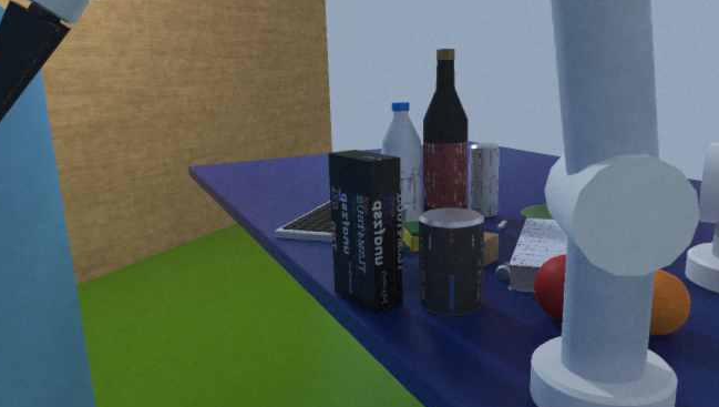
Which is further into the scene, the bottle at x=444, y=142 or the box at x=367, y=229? The bottle.
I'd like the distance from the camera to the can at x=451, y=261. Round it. Approx. 62 cm.
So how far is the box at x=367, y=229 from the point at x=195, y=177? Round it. Approx. 112 cm.
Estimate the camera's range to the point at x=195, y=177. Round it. Approx. 165 cm.
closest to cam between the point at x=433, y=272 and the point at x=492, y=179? The point at x=433, y=272.
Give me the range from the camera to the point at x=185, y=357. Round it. Approx. 250 cm.
